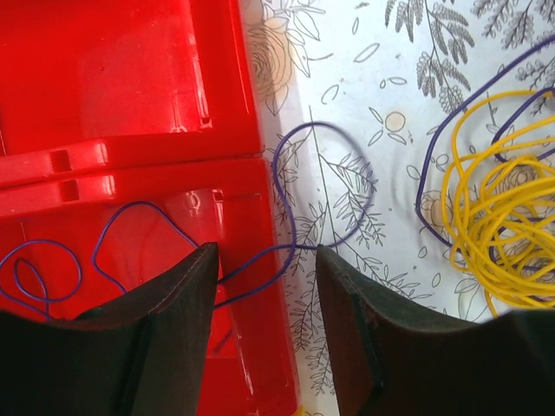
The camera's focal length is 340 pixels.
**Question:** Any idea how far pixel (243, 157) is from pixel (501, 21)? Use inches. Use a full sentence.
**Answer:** The straight-line distance between pixel (243, 157) and pixel (501, 21) is 5.0 inches.

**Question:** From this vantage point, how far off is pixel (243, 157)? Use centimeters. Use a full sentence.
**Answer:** Looking through the camera, pixel (243, 157) is about 13.9 centimeters away.

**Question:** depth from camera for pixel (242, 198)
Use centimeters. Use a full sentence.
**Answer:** Pixel (242, 198) sits 13.8 centimeters from the camera.

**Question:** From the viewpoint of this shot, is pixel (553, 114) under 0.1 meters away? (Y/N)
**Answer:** N

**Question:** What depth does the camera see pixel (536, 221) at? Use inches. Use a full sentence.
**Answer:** Relative to the camera, pixel (536, 221) sits at a depth of 6.0 inches.

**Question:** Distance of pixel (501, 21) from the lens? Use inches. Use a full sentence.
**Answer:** From where the picture was taken, pixel (501, 21) is about 5.7 inches away.

